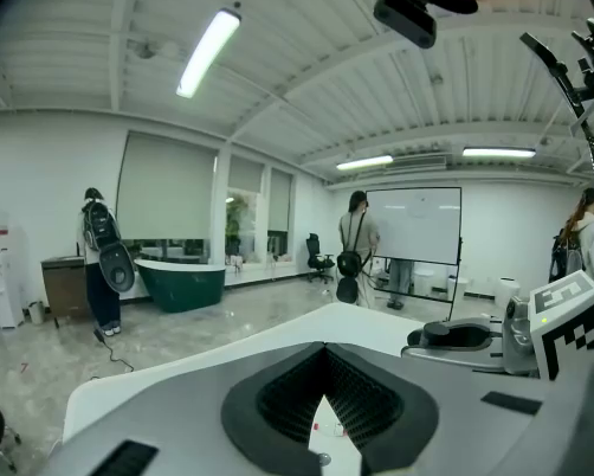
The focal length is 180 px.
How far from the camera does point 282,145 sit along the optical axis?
3.53m

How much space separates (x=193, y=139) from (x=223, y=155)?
23.08 inches

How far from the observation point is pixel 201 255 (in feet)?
9.98

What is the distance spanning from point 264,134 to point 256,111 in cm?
81.7

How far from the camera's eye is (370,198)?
223.6cm

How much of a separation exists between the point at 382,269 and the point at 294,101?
3591mm

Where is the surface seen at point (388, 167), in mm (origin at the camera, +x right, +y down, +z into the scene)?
(1901, -1547, 3398)

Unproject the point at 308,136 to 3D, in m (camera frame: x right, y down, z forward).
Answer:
(0.170, -1.899, 3.152)

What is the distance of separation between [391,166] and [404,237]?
219.8 cm

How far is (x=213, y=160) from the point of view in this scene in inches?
120.24

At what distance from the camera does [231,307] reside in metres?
2.38

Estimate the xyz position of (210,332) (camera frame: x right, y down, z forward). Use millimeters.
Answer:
(-952, 973, 1687)

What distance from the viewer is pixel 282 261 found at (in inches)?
162.54

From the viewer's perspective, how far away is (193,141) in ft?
8.84

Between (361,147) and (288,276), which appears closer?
(361,147)

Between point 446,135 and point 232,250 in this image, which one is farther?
point 232,250

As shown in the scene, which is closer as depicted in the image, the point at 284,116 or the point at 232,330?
the point at 232,330

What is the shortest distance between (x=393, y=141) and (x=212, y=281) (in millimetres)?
3512

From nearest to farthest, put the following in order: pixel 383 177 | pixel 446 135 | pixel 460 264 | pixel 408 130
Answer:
pixel 446 135 < pixel 408 130 < pixel 460 264 < pixel 383 177

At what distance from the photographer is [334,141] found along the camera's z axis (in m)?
3.22

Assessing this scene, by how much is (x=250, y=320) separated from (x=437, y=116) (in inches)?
147.41

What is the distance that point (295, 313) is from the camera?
7.699 ft

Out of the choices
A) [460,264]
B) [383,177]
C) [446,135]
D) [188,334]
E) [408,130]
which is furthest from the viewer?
[383,177]
